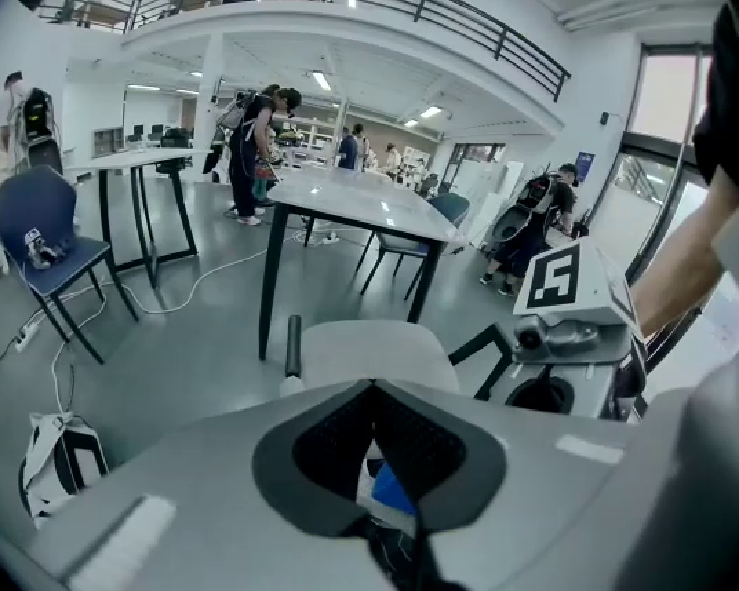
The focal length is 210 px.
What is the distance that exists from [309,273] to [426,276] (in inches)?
39.10

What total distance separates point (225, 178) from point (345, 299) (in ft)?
10.693

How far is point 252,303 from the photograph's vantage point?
3.632ft

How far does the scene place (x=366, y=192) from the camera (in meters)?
0.806

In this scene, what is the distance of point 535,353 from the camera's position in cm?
13.9

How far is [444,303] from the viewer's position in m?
1.675

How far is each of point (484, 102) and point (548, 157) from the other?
145.0 centimetres

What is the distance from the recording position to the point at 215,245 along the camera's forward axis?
1425mm

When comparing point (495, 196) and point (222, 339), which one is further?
point (495, 196)

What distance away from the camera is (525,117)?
2124mm

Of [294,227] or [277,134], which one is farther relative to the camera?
[277,134]

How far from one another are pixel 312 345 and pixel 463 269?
2339mm

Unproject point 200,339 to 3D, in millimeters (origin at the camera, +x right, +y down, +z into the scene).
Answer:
(-804, 218, 835)

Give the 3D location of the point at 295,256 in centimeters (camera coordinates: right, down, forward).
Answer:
(-58.9, -30.4, 159.3)

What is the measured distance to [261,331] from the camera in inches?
31.14

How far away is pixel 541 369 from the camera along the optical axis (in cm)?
13.1

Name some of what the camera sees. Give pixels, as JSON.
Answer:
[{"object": "cloth", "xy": [390, 489]}]

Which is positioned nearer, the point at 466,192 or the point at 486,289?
the point at 486,289
